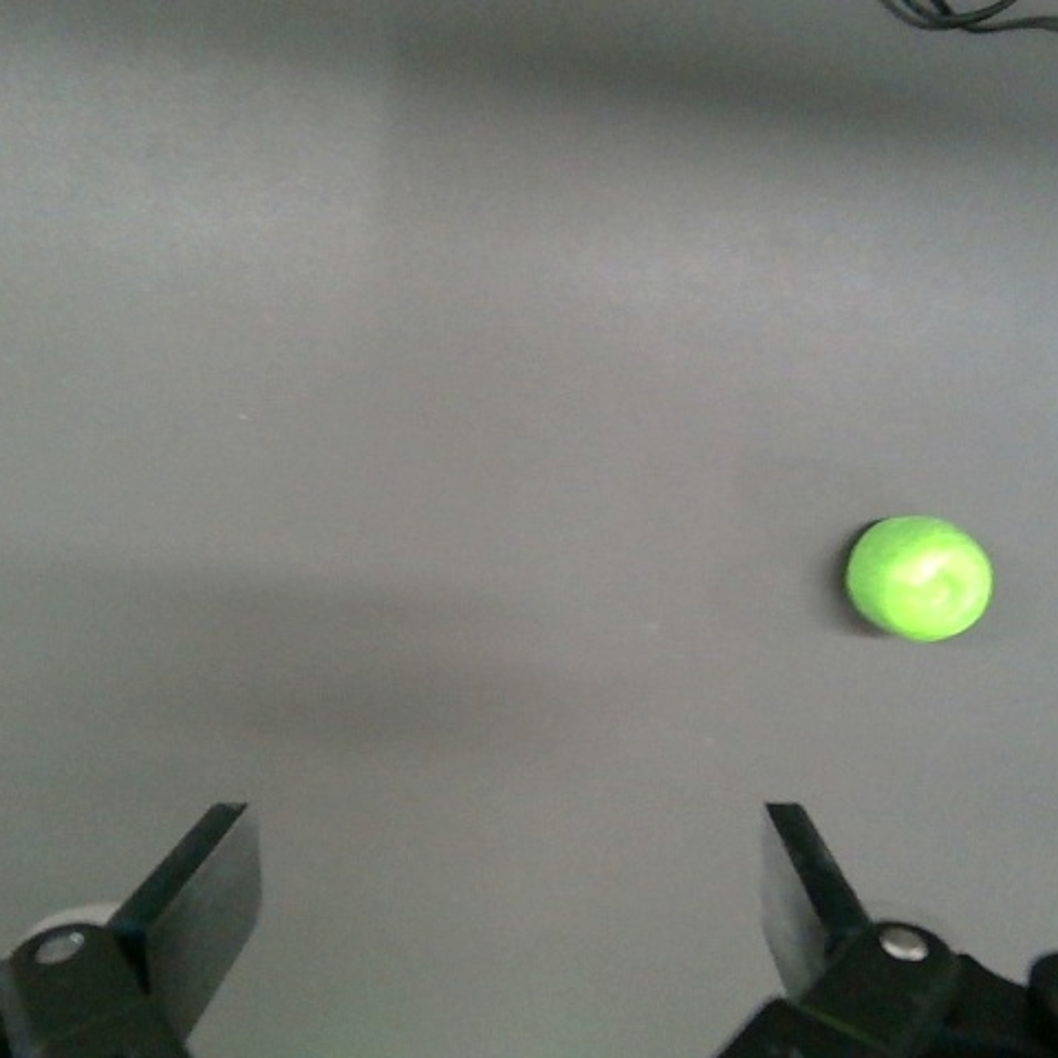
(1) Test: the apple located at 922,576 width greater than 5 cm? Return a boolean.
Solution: true
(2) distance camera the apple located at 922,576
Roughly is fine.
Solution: The camera is separated from the apple located at 922,576 by 47 cm.
